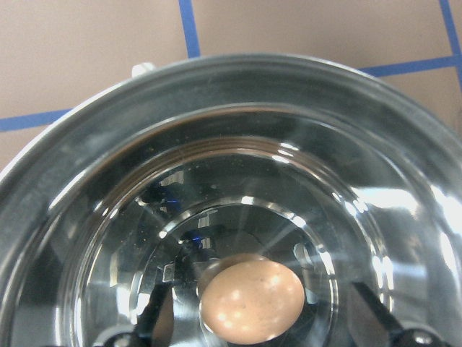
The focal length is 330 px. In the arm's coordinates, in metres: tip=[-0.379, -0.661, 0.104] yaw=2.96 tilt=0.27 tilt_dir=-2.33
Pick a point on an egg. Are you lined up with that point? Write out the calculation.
Egg: pixel (253, 301)
Where the gripper would land: (249, 284)
Gap right in the picture ≈ 0.002 m
Gap up in the picture ≈ -0.009 m
Picture right, in the arm's axes = (cos(yaw), sin(yaw)) = (cos(2.96), sin(2.96)) = (-0.984, 0.181)
Picture up, in the arm's axes = (-sin(yaw), cos(yaw)) = (-0.181, -0.984)
Move = gap right × picture right + gap up × picture up = 0.002 × (-0.984, 0.181) + (-0.009) × (-0.181, -0.984) = (0.000, 0.009) m
New position = tip + move = (-0.379, -0.661) + (0.000, 0.009) = (-0.379, -0.652) m
Distance to move = √(0.000² + 0.009²) = 0.009 m
Lined up (within 0.02 m)? 0.009 < 0.02, so yes
